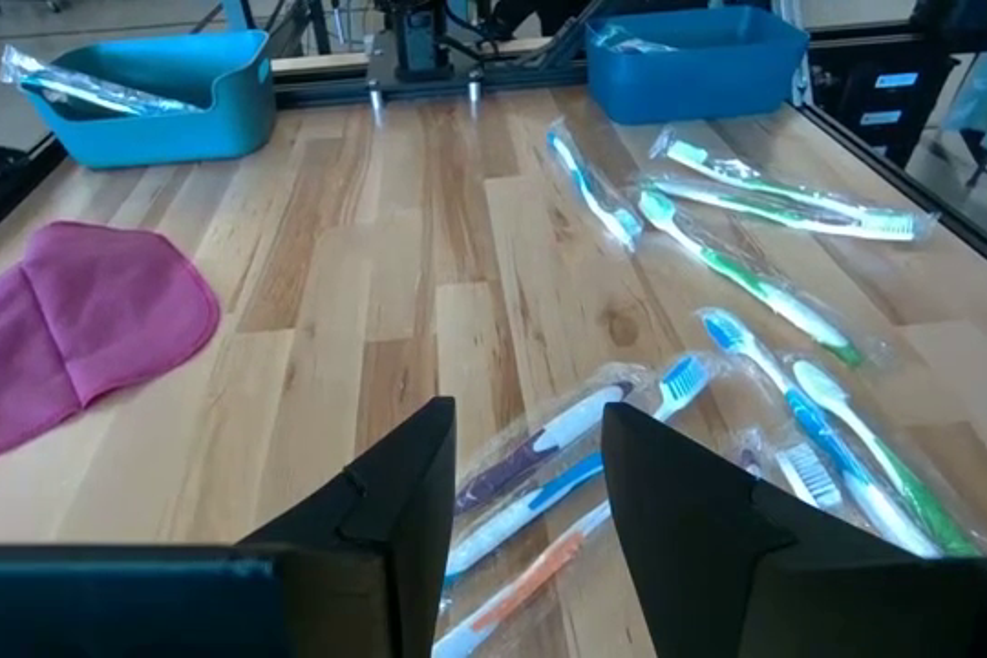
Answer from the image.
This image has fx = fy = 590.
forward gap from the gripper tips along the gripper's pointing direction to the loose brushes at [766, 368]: 19.0 centimeters.
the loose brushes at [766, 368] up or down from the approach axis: Down.
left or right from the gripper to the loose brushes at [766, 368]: Right.
